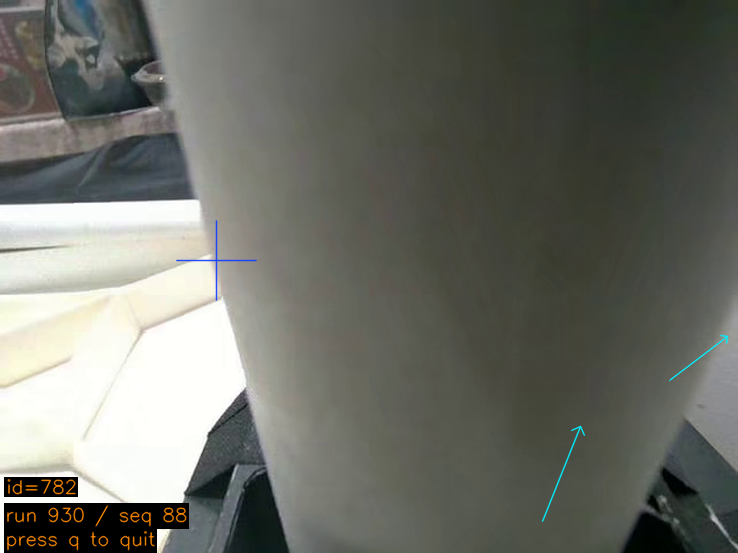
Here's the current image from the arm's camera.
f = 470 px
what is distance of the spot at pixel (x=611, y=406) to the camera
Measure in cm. 5.1 centimeters
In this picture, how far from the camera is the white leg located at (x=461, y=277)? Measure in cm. 4.2 centimeters
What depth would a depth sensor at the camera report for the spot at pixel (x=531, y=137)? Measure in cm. 3.6 centimeters
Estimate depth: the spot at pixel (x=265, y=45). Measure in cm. 3.7 centimeters
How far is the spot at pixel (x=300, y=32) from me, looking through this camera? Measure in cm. 3.5 centimeters
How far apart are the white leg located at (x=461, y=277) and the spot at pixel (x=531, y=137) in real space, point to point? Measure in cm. 1.3 centimeters
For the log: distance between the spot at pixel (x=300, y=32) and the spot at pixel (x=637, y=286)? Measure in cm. 3.7 centimeters
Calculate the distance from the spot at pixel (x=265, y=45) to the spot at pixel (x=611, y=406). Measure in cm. 5.0 centimeters
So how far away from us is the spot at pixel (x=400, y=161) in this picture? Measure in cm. 3.8 centimeters
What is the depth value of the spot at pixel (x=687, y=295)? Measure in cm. 4.6 centimeters
